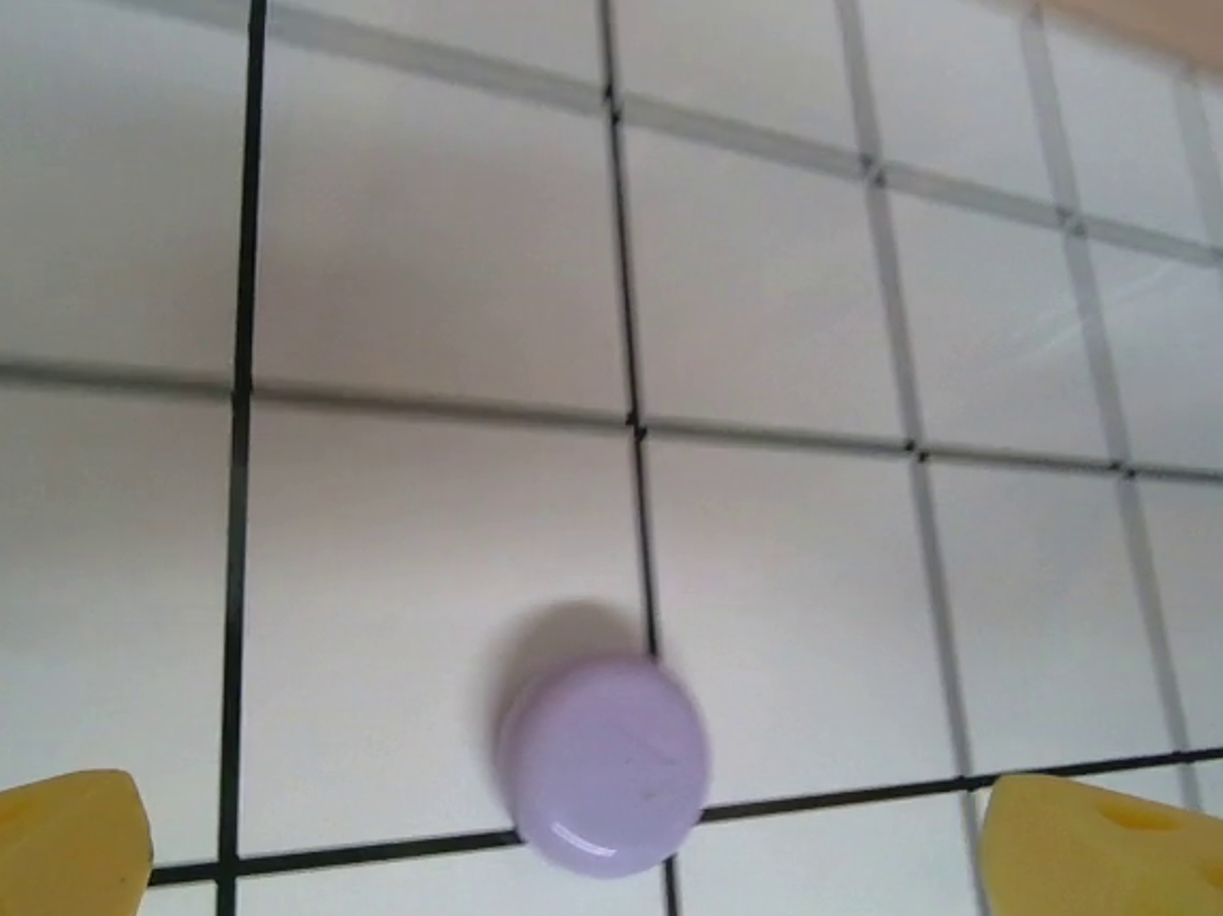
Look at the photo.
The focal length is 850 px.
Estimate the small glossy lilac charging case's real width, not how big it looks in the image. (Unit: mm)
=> 47
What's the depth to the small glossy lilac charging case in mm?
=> 181
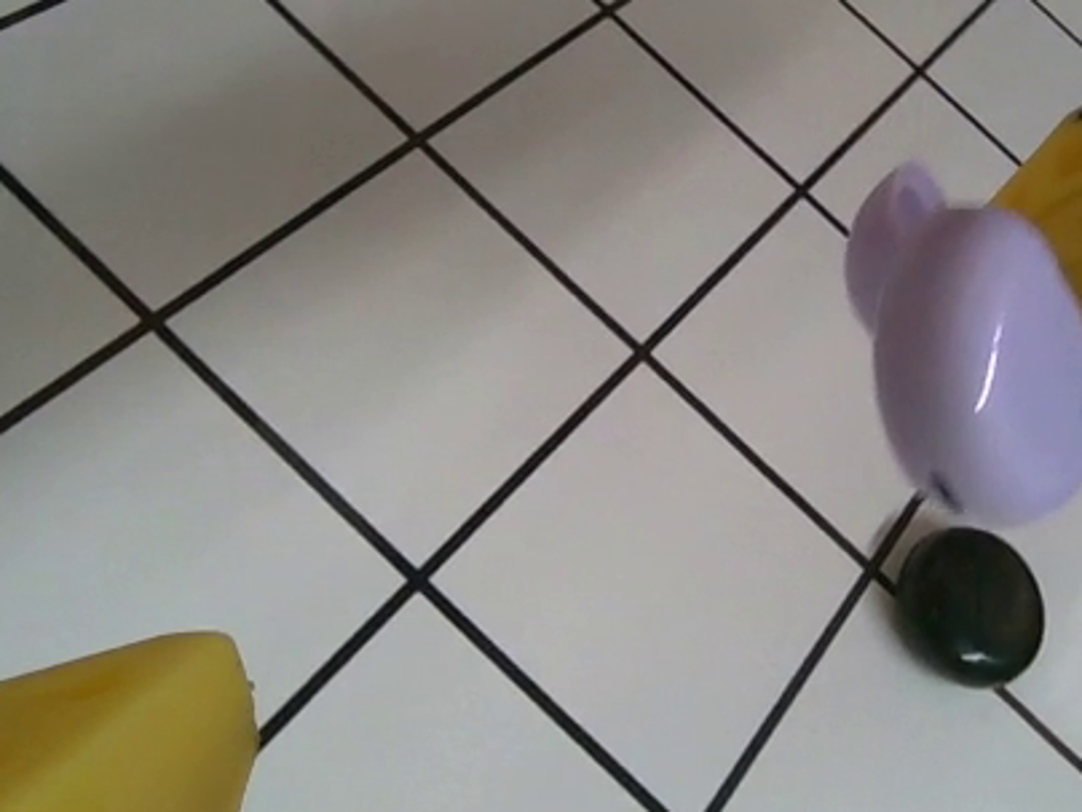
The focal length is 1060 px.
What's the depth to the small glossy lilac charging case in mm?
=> 137
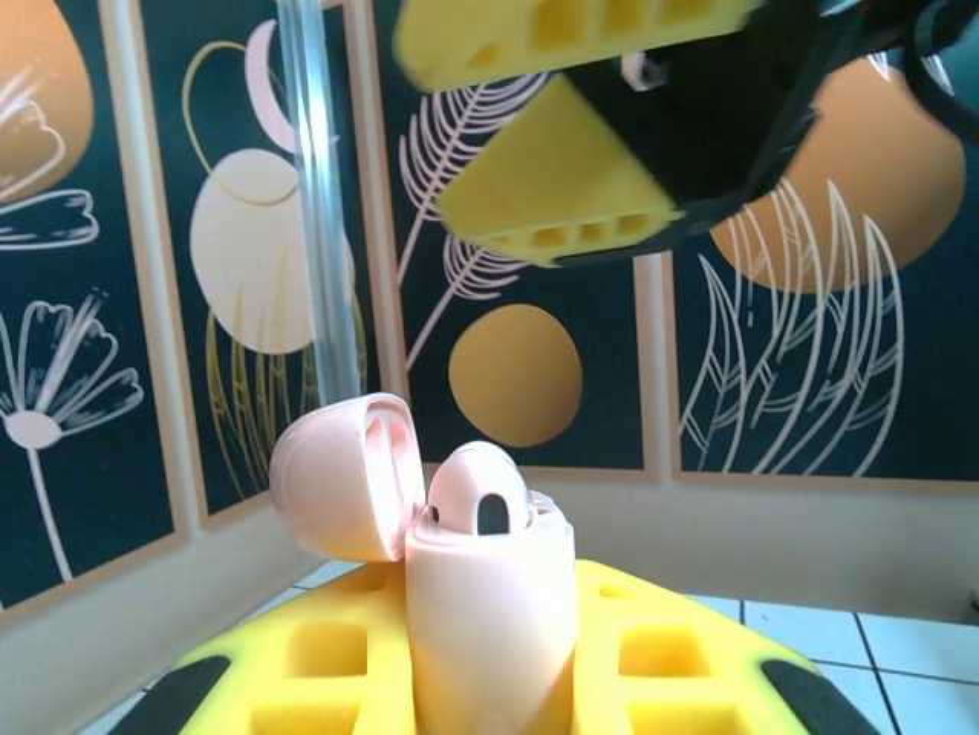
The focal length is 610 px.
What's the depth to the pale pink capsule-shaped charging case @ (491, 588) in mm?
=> 63
